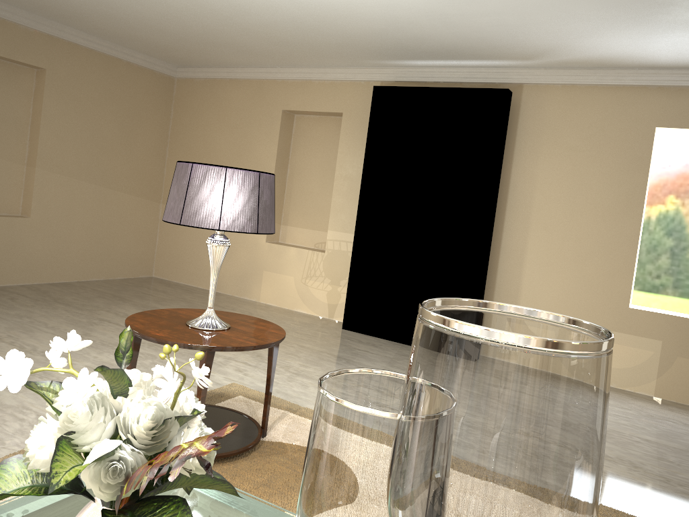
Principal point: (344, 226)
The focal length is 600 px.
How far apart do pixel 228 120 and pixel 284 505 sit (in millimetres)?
4761

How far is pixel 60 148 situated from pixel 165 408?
5.10 metres

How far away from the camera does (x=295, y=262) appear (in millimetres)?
5824

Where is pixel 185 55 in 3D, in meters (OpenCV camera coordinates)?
(-1.60, -1.72, 5.98)

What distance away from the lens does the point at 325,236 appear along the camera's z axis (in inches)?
234

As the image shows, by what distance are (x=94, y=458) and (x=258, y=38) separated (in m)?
4.41

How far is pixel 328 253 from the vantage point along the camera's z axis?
222 inches

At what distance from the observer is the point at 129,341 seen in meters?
1.12

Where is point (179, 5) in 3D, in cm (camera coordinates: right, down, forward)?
(-119, -160, 431)

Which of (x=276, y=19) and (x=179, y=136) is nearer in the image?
(x=276, y=19)

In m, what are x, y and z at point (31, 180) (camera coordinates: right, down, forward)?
(-2.81, -0.42, 5.36)

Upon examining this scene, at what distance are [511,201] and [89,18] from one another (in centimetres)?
383

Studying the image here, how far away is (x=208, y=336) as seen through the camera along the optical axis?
237 centimetres

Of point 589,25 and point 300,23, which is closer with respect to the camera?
point 589,25

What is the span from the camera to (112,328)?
426 cm

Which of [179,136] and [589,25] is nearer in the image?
[589,25]

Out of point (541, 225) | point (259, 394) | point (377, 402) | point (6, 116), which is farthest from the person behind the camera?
point (6, 116)

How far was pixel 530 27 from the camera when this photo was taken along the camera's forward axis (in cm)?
381

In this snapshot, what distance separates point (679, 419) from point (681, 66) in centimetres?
241

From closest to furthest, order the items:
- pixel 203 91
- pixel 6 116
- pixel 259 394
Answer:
1. pixel 259 394
2. pixel 6 116
3. pixel 203 91

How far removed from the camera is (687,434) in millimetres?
3550

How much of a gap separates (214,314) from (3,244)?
11.7 feet

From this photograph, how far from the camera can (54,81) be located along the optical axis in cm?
539
